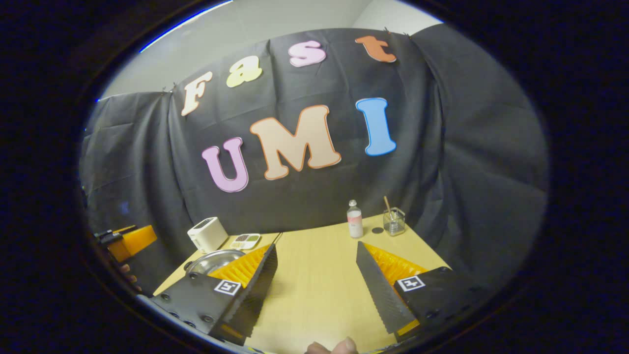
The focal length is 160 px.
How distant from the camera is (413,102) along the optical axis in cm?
60.5

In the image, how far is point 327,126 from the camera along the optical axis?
0.672 m

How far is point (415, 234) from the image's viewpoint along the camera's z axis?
541 mm

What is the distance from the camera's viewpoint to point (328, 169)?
0.730 metres

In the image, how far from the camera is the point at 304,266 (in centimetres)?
52.1

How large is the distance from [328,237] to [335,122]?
0.604m

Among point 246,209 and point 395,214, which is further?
point 246,209

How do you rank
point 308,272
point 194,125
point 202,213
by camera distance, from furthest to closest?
point 202,213, point 194,125, point 308,272

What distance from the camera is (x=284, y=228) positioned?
2.693 ft

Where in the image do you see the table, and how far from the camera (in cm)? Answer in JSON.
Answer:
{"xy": [319, 276], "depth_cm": 45.5}

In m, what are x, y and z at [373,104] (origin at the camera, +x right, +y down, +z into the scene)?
(0.275, -0.412, 0.633)

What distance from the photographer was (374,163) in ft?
2.366

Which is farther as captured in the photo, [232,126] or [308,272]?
[232,126]

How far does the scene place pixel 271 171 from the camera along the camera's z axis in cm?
73.0

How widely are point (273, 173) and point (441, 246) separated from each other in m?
1.201

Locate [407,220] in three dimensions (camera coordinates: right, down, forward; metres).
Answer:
(0.554, 0.269, 0.811)

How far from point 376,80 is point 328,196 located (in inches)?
28.41

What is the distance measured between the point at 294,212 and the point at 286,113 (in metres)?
0.550

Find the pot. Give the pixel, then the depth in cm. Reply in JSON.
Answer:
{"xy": [211, 259], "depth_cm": 43.5}
